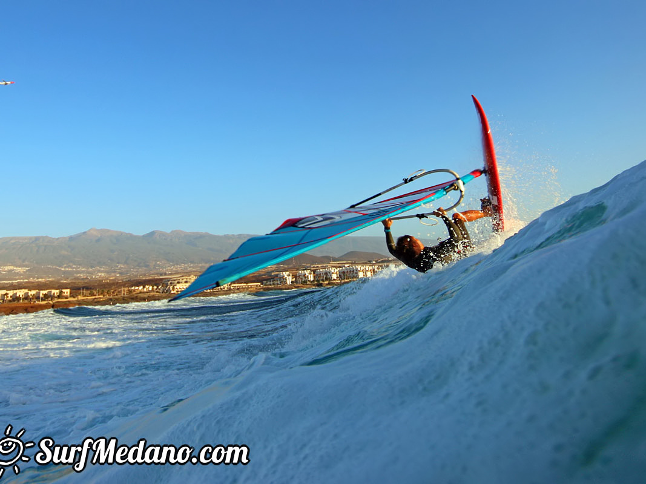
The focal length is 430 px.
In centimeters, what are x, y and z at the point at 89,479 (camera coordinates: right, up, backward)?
(-118, -120, -222)

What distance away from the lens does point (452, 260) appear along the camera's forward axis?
7.42 meters

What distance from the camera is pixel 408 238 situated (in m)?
7.26

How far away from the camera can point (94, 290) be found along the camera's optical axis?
4549cm

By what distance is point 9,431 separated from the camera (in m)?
3.95

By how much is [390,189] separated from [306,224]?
2.26 metres

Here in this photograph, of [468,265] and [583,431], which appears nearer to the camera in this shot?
[583,431]

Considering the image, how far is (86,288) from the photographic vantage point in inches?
2213

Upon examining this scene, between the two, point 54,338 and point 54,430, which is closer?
point 54,430

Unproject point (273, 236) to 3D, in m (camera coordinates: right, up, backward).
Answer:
(-0.73, 0.08, -6.40)

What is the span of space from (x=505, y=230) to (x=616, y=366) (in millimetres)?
7421

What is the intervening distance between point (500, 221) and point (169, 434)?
24.5 feet

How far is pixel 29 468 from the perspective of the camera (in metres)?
2.93

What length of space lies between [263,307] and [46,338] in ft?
24.8

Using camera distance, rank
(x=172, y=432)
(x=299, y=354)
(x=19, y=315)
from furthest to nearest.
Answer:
1. (x=19, y=315)
2. (x=299, y=354)
3. (x=172, y=432)

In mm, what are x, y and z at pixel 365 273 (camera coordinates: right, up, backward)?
(2381, -1742, -23927)

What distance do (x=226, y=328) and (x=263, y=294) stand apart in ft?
59.3

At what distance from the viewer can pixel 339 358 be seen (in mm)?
3066

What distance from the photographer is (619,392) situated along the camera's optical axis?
107cm

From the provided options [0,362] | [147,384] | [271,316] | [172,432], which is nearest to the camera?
[172,432]

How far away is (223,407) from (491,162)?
307 inches

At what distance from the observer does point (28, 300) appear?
42802 millimetres

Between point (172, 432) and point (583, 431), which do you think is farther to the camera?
point (172, 432)
